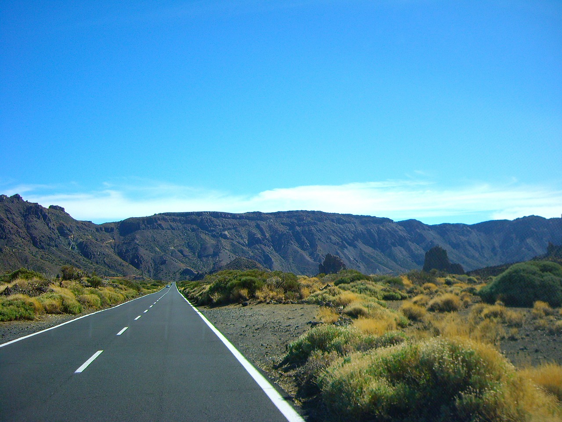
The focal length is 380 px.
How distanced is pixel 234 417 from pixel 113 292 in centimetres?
3645

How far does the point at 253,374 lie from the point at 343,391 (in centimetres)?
280

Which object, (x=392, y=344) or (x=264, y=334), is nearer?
(x=392, y=344)

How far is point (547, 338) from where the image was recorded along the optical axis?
9203mm

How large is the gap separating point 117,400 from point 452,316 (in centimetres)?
989

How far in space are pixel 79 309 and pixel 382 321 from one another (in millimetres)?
19384

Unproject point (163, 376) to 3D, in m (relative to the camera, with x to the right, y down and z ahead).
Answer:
(-2.20, 3.10, 7.13)

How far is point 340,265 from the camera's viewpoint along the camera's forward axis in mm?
68688

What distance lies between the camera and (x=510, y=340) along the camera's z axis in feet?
30.1

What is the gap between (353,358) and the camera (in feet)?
20.5

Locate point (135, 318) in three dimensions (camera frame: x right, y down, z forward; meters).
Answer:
(-7.25, 5.33, 18.84)

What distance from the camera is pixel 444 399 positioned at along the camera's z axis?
4.46 m

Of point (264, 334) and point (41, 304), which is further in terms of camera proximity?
point (41, 304)

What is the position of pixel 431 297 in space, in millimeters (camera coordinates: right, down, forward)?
(7456, 4287, 18766)

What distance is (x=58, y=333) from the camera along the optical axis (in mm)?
12836

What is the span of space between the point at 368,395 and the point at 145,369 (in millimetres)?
4953

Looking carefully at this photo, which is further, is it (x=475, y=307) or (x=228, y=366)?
(x=475, y=307)

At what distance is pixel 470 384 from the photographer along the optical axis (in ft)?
14.4

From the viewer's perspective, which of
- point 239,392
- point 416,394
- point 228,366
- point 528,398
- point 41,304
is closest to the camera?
point 528,398

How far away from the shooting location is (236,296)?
27.5 meters

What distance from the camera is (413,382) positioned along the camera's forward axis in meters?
4.95

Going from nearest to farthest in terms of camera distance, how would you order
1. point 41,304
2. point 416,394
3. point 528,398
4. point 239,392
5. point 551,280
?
point 528,398 → point 416,394 → point 239,392 → point 551,280 → point 41,304

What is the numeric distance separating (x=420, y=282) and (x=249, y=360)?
953 inches
